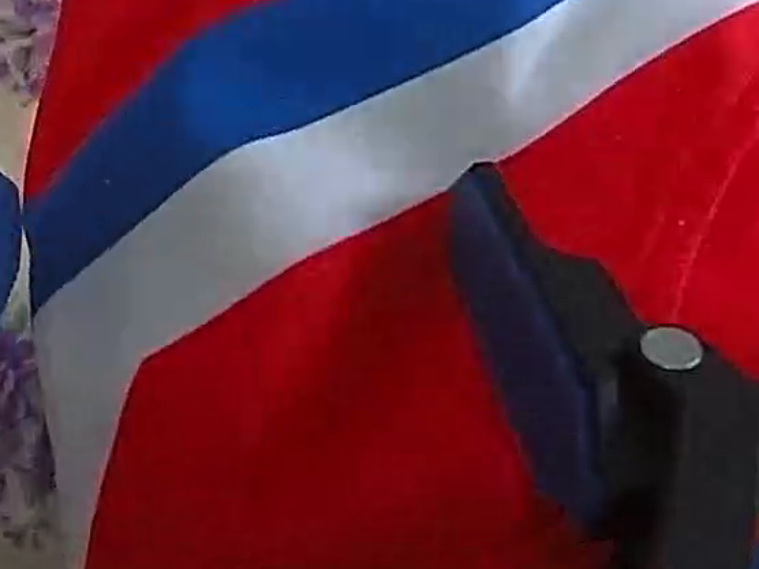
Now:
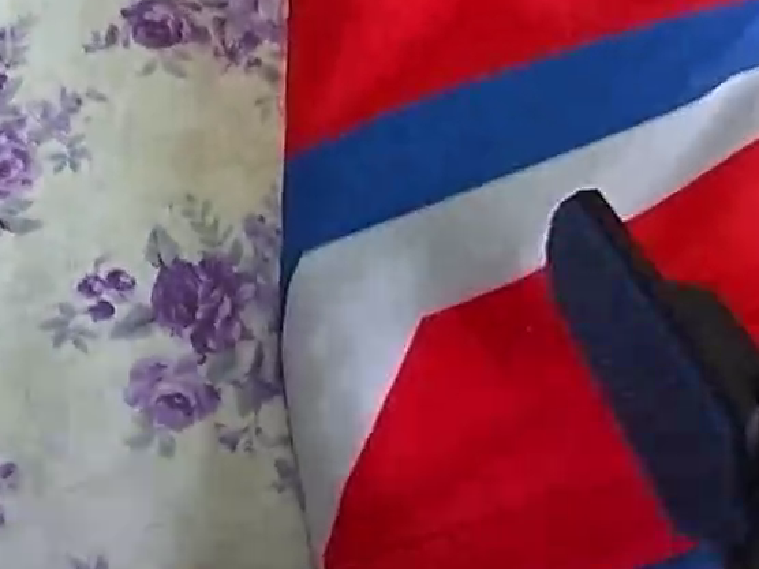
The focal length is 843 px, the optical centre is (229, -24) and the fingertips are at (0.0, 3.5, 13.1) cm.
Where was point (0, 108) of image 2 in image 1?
out of view
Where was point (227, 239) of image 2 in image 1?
[13, 302]
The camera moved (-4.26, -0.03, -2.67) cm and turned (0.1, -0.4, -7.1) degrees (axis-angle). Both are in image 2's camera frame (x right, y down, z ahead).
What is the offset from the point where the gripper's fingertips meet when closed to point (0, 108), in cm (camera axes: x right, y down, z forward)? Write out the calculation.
In image 1: out of view, so can't triangulate
Depth ≈ 18.0 cm
Right of the camera ≈ -5.1 cm
Down from the camera ≈ 2.9 cm
From the fingertips = (right, down, depth) - fingertips = (-5.1, 2.9, 18.0) - (0.0, 3.5, 13.1) = (-5.1, -0.6, 4.9) cm
Between the fingers? no
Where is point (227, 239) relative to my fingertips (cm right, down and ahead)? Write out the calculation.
In image 1: (13, 302)
Lens distortion: significant, but it mostly cancels in the depth
Corrected for the turn = (13, 302) rotated by (-0.1, 0.4, 7.1) degrees = (-20, 274)
Parallax in x = -20 - 227 = -247 px
Pixels from centre = -20 - 229 = -249 px
Depth = (focal length * move right - pixels from centre * move ahead) / parallax = (843 * (-4.26) - (-249) * (-2.67)) / (-247) = (-3591.18 - 664.83) / (-247) = -4256.01 / (-247) = 17.2 cm
Right of the camera ≈ -0.1 cm
Down from the camera ≈ 5.6 cm
From the fingertips = (right, down, depth) - fingertips = (-0.1, 5.6, 17.2) - (0.0, 3.5, 13.1) = (-0.1, 2.1, 4.1) cm
Between the fingers? no
